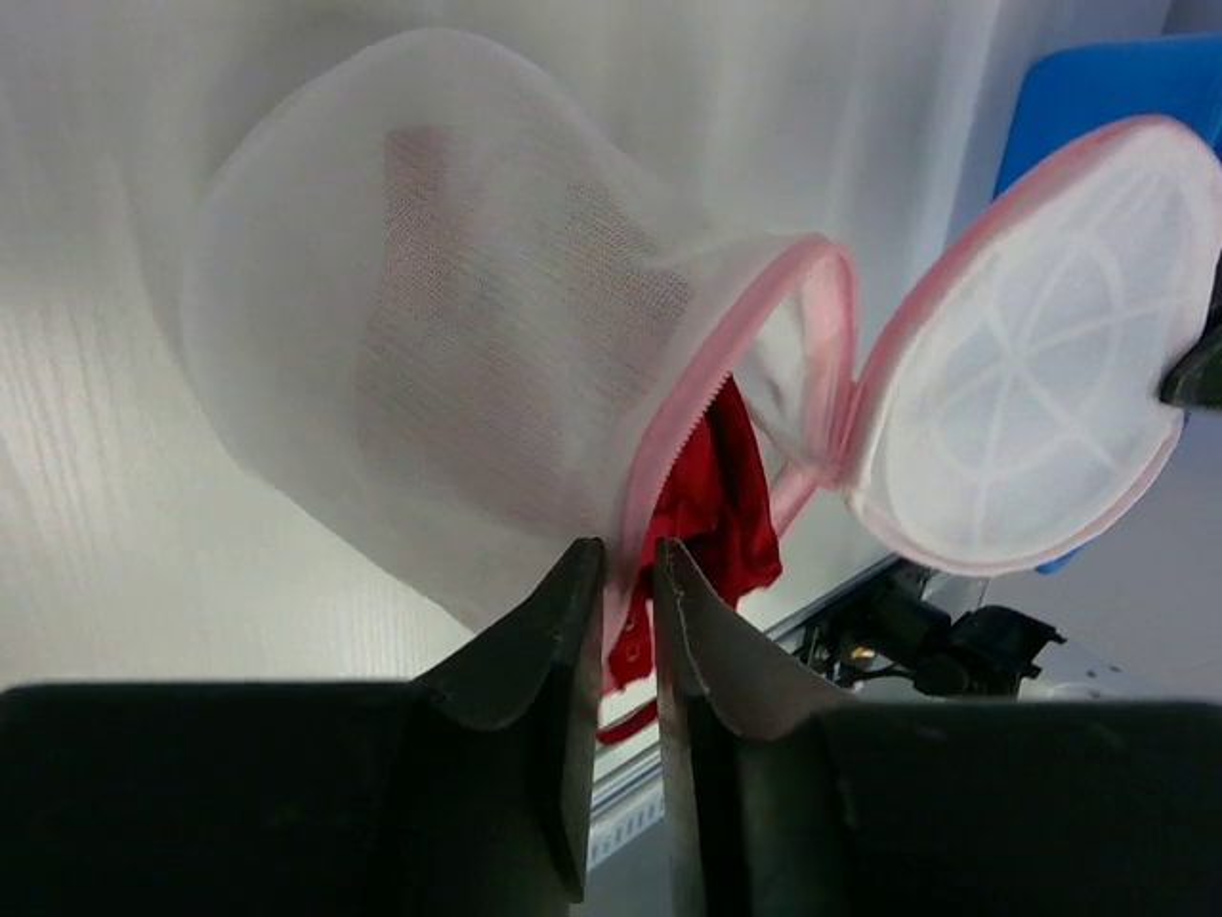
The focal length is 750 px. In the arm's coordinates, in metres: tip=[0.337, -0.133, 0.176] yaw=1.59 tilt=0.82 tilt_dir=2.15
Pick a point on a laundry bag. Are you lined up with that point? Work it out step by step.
Laundry bag: at (442, 325)
Going straight down, the gripper lands at: (320, 361)
Error right in the picture ≈ -0.005 m (measured parallel to the ground, though from here the point appears right of the landing spot)
Error up in the picture ≈ 0.036 m
Picture right, in the arm's axes = (cos(yaw), sin(yaw)) = (cos(1.59), sin(1.59)) = (-0.019, 1.000)
Picture up, in the arm's axes = (-sin(yaw), cos(yaw)) = (-1.000, -0.019)
Move = error right × picture right + error up × picture up = -0.005 × (-0.019, 1.000) + 0.036 × (-1.000, -0.019) = (-0.036, -0.006) m
Goal = tip + move = (0.337, -0.133) + (-0.036, -0.006) = (0.301, -0.139) m
Distance to move = √((-0.036)² + (-0.006)²) = 0.036 m
Lined up (within 0.02 m)? 0.036 ≥ 0.02, so no
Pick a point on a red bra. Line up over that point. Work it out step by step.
Red bra: at (716, 501)
Going straight down, the gripper lands at: (320, 361)
Error right in the picture ≈ 0.041 m
Error up in the picture ≈ -0.010 m
Picture right, in the arm's axes = (cos(yaw), sin(yaw)) = (cos(1.59), sin(1.59)) = (-0.019, 1.000)
Picture up, in the arm's axes = (-sin(yaw), cos(yaw)) = (-1.000, -0.019)
Move = error right × picture right + error up × picture up = 0.041 × (-0.019, 1.000) + (-0.010) × (-1.000, -0.019) = (0.009, 0.041) m
Goal = tip + move = (0.337, -0.133) + (0.009, 0.041) = (0.346, -0.092) m
Distance to move = √(0.009² + 0.041²) = 0.042 m
Lined up to begin with (within 0.02 m)? 0.042 ≥ 0.02, so no
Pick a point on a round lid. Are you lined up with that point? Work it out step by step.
Round lid: at (1022, 373)
Going straight down, the gripper lands at: (320, 361)
Error right in the picture ≈ 0.180 m
Error up in the picture ≈ -0.006 m
Picture right, in the arm's axes = (cos(yaw), sin(yaw)) = (cos(1.59), sin(1.59)) = (-0.019, 1.000)
Picture up, in the arm's axes = (-sin(yaw), cos(yaw)) = (-1.000, -0.019)
Move = error right × picture right + error up × picture up = 0.180 × (-0.019, 1.000) + (-0.006) × (-1.000, -0.019) = (0.003, 0.180) m
Goal = tip + move = (0.337, -0.133) + (0.003, 0.180) = (0.340, 0.047) m
Distance to move = √(0.003² + 0.180²) = 0.180 m
Lined up (within 0.02 m)? 0.180 ≥ 0.02, so no
